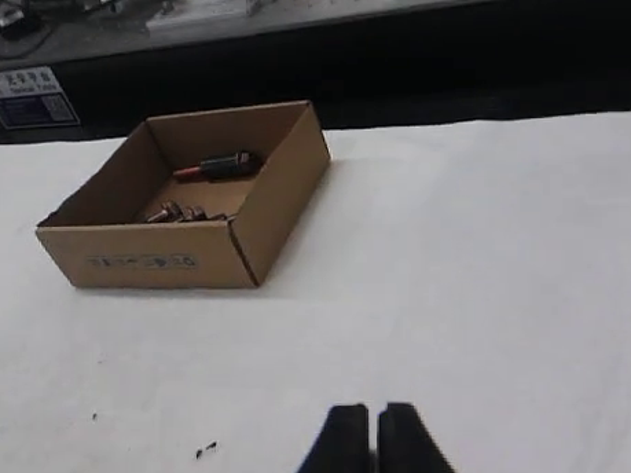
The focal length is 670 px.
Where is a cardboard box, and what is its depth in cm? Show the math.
Location: (95, 237)
Endpoints: (46, 218), (314, 190)
Size in the image = sqrt((314 - 46)^2 + (218 - 190)^2) = 269 px
Physical size: about 18.1 cm
Distance from the camera = focal length * physical size / size in the image = 670 * 18.1 / 269 = 45.1 cm
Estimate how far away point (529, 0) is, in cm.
54.1
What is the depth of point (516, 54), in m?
0.572
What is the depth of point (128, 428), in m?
0.361
